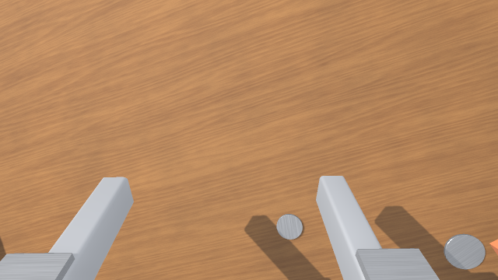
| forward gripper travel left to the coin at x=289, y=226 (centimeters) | 3.2 |
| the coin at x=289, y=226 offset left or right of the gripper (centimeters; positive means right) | +4.6 |
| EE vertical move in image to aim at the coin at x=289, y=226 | down |
